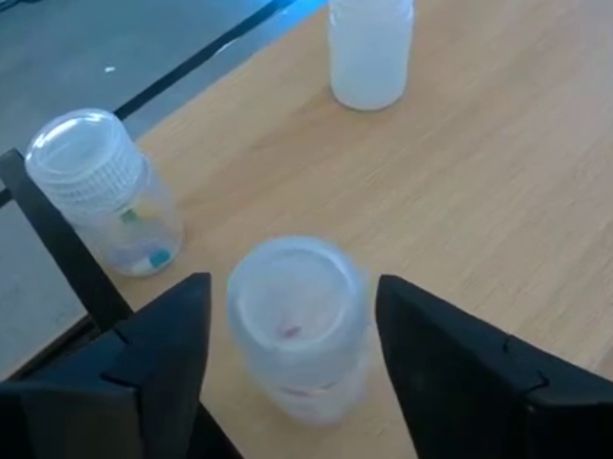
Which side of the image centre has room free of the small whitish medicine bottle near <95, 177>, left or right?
right
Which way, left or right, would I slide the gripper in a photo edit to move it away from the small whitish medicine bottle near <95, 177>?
right
